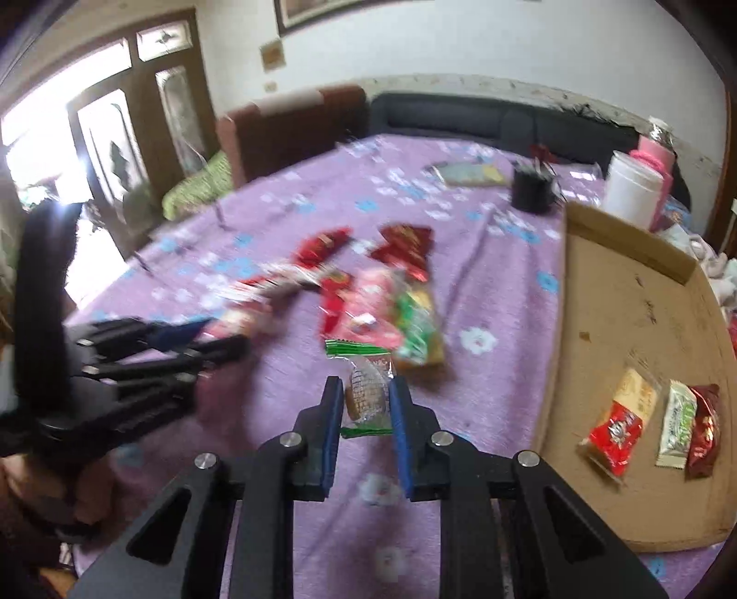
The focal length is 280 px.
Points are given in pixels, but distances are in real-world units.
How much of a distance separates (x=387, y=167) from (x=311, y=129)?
1.181 meters

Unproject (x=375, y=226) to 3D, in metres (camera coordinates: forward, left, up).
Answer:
(0.299, -0.010, 0.091)

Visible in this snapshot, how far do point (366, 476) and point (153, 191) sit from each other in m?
3.290

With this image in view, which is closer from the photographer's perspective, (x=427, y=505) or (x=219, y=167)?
(x=427, y=505)

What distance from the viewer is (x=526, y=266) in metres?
0.224

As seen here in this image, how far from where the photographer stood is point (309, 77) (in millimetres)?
1609

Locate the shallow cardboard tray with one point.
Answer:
[621, 322]

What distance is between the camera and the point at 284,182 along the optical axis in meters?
0.439

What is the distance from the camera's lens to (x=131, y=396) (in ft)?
0.287

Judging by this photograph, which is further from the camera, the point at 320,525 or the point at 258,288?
the point at 258,288

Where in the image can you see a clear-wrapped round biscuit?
(365, 396)

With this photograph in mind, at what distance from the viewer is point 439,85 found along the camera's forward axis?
4.037 feet

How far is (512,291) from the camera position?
205 millimetres

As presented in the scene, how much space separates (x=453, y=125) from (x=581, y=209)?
1.263m

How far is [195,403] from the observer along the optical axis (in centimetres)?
10.8

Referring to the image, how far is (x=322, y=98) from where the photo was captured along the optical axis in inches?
49.88

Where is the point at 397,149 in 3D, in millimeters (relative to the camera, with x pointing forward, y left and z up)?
(541, -68, 349)

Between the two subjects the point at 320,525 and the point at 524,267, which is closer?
the point at 320,525

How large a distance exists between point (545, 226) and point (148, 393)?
0.381 metres
